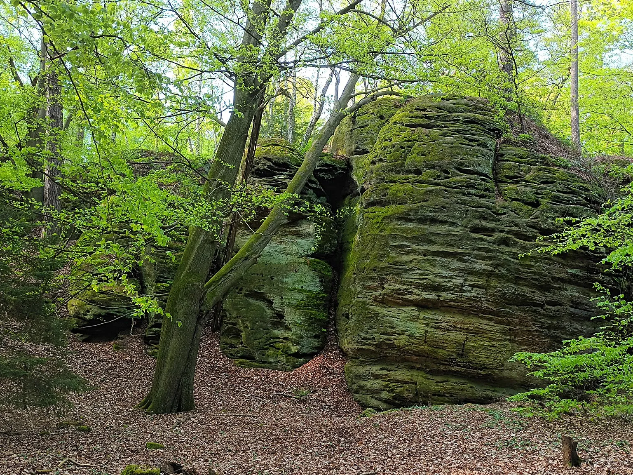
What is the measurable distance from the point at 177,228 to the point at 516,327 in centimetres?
842

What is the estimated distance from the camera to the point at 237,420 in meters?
8.02

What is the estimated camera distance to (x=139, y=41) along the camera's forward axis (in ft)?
17.6

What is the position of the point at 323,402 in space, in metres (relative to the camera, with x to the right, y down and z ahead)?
(0.16, 3.72, 9.51)

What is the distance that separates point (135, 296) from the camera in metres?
6.90

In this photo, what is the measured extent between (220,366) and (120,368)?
2.30 m

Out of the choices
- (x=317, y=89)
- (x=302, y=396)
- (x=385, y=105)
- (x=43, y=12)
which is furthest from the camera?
(x=317, y=89)

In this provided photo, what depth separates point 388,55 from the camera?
926 centimetres

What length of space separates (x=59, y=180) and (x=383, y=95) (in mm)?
10989

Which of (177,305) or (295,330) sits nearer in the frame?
(177,305)

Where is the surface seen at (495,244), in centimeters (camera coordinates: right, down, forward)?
(423, 17, 982)

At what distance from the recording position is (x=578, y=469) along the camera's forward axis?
4816 mm

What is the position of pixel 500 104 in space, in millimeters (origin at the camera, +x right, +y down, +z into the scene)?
(5286, -3816, 11894)

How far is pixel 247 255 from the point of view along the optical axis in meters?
9.72

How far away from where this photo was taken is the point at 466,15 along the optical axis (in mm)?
15249

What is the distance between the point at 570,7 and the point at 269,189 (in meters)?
15.8

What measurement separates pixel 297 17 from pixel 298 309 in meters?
7.23

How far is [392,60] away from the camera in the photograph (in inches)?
365

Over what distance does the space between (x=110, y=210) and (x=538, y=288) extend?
8849mm

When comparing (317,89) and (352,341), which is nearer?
(352,341)

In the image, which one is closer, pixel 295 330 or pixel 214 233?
pixel 214 233

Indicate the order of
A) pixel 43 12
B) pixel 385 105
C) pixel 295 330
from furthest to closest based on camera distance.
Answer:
pixel 385 105, pixel 295 330, pixel 43 12

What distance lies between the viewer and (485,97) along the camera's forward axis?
12842mm
